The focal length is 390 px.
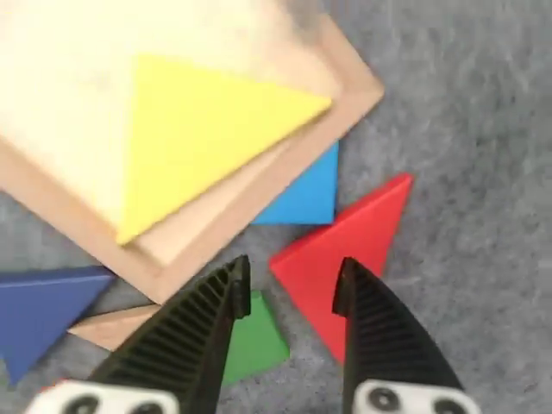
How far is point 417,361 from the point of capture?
85 millimetres

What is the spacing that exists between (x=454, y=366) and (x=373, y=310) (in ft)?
0.420

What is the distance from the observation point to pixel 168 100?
0.132m

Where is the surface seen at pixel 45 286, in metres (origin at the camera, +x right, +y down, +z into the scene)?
(-0.089, 0.030, 0.146)

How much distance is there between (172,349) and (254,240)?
8.0cm

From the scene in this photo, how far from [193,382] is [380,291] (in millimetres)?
57

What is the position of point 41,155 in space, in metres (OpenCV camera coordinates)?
(-0.086, -0.018, 0.138)

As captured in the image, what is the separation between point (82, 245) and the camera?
144mm

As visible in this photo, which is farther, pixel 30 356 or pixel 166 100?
pixel 30 356

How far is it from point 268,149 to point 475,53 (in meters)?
0.089

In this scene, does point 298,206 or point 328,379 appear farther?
point 328,379

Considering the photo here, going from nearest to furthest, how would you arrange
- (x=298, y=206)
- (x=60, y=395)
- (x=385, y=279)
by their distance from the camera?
(x=60, y=395) → (x=298, y=206) → (x=385, y=279)

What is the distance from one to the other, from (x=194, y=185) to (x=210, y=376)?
0.072m

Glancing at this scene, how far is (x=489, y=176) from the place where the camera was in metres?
0.169

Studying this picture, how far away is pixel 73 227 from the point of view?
142 mm

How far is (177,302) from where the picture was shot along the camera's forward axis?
0.102m

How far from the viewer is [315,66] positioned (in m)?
0.140

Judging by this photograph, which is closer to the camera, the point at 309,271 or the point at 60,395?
the point at 60,395

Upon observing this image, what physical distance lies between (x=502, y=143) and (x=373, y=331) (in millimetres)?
114

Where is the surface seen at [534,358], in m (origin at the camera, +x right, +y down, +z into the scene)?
(0.132, 0.080, 0.206)

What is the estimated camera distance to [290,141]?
14.7 centimetres

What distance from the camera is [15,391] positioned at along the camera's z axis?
0.169m

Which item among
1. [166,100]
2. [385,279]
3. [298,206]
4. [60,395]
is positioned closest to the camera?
[60,395]
